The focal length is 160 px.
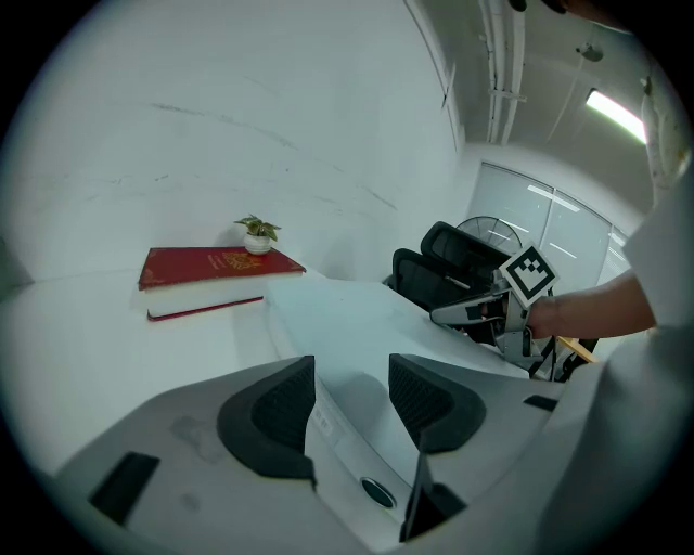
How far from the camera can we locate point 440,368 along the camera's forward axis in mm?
69

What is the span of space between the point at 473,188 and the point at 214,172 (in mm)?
2522

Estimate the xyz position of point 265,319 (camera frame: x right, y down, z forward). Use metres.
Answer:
(-0.120, 0.061, 0.215)

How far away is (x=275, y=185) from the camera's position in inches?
13.92

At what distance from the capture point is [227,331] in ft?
0.59

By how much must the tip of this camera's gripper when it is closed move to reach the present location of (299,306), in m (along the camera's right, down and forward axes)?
(-0.053, -0.026, 0.035)

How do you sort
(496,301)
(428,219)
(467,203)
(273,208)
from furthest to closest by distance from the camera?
(467,203)
(428,219)
(273,208)
(496,301)

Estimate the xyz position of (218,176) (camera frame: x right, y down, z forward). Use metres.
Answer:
(-0.263, -0.203, 0.247)

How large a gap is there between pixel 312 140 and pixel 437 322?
51.5 centimetres

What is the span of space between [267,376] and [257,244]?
12.00 inches

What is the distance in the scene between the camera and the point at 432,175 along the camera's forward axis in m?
1.08

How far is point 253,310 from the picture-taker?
23.2 centimetres

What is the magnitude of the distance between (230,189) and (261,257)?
0.17 m

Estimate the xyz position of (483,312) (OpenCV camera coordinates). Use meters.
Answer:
(0.193, 0.052, 0.194)

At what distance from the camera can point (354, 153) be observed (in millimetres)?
481

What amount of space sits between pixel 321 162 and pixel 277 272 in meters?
0.36

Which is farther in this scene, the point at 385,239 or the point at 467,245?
the point at 385,239

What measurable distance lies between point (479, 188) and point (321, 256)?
7.708ft

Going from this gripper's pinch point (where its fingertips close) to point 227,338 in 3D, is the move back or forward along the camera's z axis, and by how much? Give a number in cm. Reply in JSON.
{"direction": "forward", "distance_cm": 5.9}

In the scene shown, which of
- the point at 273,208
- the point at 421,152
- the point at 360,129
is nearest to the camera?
the point at 273,208

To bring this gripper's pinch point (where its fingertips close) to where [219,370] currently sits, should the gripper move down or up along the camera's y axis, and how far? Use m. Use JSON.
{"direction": "down", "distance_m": 0.046}

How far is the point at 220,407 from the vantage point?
3.8 cm

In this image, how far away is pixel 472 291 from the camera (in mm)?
458

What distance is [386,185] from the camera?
70.5 centimetres

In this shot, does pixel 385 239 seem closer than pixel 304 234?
No

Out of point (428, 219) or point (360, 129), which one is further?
point (428, 219)

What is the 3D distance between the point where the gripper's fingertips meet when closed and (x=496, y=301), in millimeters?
212
